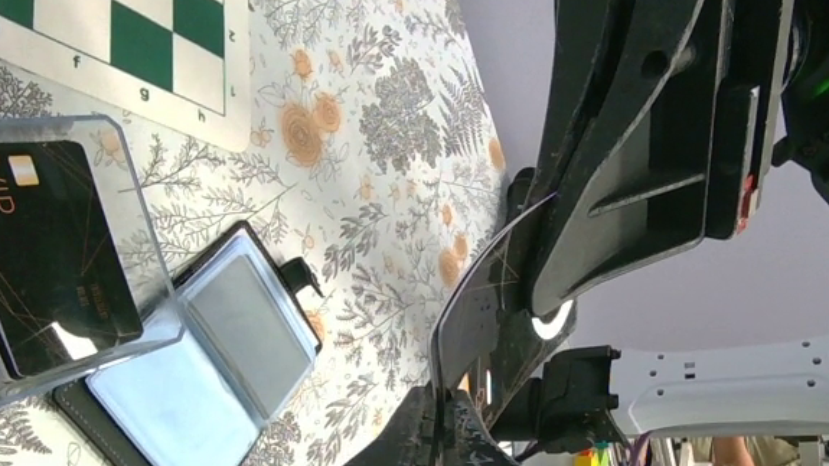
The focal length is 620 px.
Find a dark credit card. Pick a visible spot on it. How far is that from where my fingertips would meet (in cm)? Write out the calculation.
Where the fingertips would meet: at (436, 401), depth ≈ 14.9 cm
Dark credit card: at (23, 189), depth ≈ 23.3 cm
Ahead = object depth - fingertip depth = 23.3 - 14.9 = 8.4 cm
Right of the fingertips ≈ -15.8 cm
Down from the fingertips ≈ -6.9 cm
Straight-line distance = sqrt(ahead^2 + right^2 + down^2) = sqrt(8.4^2 + (-15.8)^2 + (-6.9)^2) = 19.2 cm
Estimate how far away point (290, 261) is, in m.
0.408
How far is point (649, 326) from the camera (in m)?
0.870
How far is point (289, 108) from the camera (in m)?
0.435
